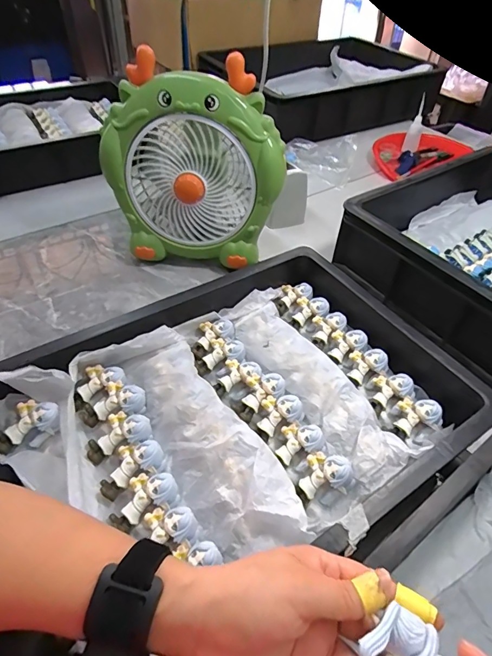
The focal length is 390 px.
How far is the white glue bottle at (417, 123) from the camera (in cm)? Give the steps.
Edge pixels: (425, 93), (408, 151)
Physical size ≈ 14.2 cm
Apparent size = √((425 - 408)² + (151 - 93)²) = 60 px
Depth = focal length · physical size / apparent size = 390 · 14.2 / 60 = 92.3 cm
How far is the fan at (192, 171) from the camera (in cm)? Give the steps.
Edge pixels: (232, 51), (232, 269)
Physical size ≈ 31.4 cm
Apparent size = 269 - 51 = 218 px
Depth = focal length · physical size / apparent size = 390 · 31.4 / 218 = 56.2 cm
